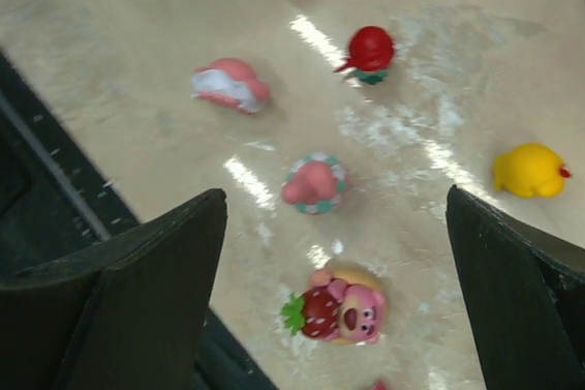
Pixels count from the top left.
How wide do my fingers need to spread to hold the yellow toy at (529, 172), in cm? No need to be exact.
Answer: About 5 centimeters.
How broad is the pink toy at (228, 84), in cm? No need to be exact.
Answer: About 4 centimeters.
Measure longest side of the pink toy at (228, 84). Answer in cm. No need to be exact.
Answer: About 5 centimeters.
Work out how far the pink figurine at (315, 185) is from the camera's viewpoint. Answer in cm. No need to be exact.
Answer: About 26 centimeters.
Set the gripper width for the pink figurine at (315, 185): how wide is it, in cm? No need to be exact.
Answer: About 4 centimeters.
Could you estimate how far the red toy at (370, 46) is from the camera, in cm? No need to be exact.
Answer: About 28 centimeters.
